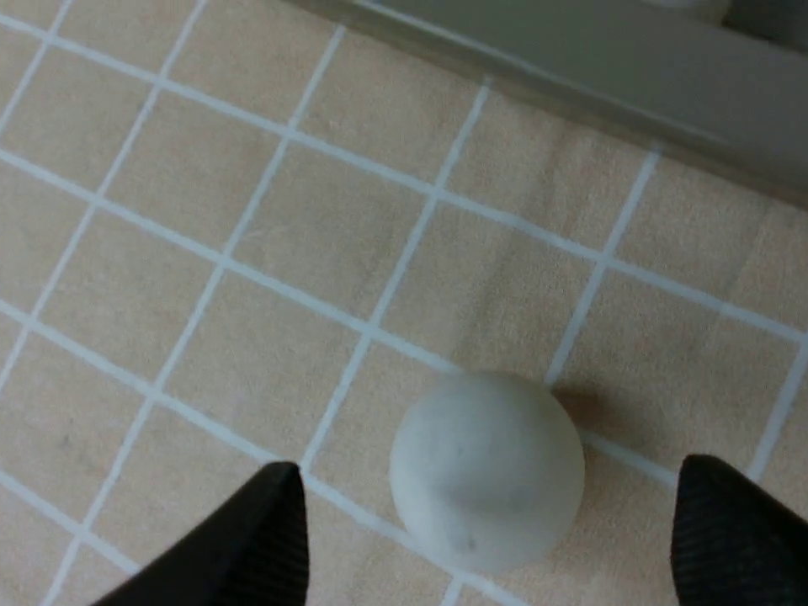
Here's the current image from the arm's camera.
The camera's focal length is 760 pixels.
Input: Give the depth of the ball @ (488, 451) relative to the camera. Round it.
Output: Looks like 14 cm.
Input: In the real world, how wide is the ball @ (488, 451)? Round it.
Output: Somewhere near 4 cm.
